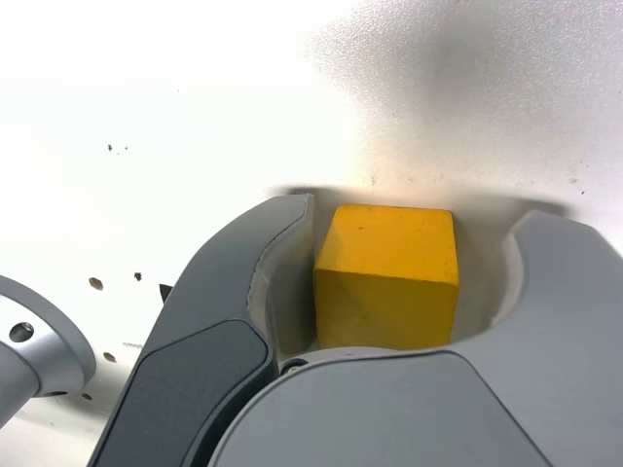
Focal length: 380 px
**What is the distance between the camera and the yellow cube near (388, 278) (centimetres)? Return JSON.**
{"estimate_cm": 10.5}

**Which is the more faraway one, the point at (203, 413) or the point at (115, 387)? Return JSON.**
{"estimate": "point at (115, 387)"}

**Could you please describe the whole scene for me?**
A grey gripper reaches in from the bottom of the view, with a yellow-orange block between its jaws. Beneath them is a bright white surface with some small dark marks. A rounded silver-grey part with a hole in it is visible at the left edge.

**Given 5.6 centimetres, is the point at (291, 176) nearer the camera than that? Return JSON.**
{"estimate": false}

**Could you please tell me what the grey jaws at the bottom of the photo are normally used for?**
They are normally used for gripping and holding objects.

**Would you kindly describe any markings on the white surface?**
The white surface has a scattering of small dark and brownish specks or chips.

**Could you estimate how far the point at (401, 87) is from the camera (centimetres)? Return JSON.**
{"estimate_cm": 11.4}

